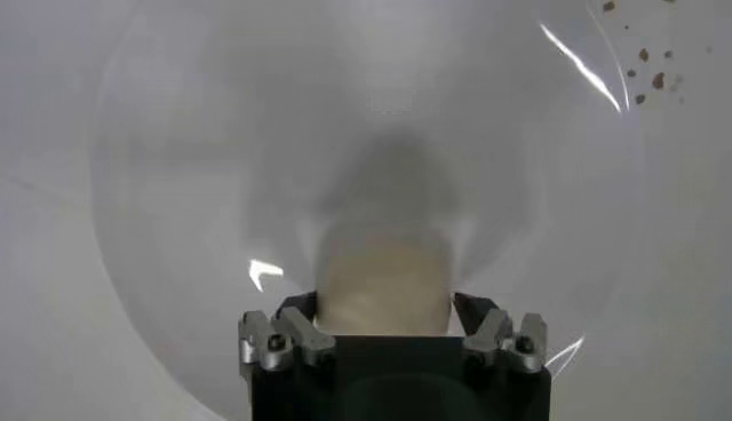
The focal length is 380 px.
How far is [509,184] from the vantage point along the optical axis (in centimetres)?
24.6

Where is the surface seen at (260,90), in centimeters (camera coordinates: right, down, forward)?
(-6.5, -7.3, 22.4)

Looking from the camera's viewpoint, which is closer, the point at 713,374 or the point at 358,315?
the point at 358,315

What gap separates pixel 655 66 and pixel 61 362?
42.9 centimetres

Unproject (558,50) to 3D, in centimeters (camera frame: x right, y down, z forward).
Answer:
(11.7, -10.1, 23.3)

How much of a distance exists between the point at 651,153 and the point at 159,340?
1.121 ft

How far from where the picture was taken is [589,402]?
0.266 metres

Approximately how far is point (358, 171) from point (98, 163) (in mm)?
144

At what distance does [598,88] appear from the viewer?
236 millimetres

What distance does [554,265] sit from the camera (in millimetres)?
253

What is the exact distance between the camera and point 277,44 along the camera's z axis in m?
0.222

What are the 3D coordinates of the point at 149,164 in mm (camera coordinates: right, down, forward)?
(-125, -29, 213)

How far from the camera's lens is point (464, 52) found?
0.768ft

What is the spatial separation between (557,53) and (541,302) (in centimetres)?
16.1

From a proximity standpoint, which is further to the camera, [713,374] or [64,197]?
[713,374]

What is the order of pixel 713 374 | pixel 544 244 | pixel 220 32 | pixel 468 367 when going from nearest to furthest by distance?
pixel 468 367, pixel 220 32, pixel 544 244, pixel 713 374

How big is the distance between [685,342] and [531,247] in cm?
14.0

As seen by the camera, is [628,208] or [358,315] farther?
[628,208]

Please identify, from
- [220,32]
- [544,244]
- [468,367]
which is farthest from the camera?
[544,244]

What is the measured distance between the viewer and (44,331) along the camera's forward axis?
0.746ft

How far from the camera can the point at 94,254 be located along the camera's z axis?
22.8 cm

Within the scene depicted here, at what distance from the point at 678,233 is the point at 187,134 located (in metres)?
0.332

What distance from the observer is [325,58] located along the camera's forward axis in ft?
0.745
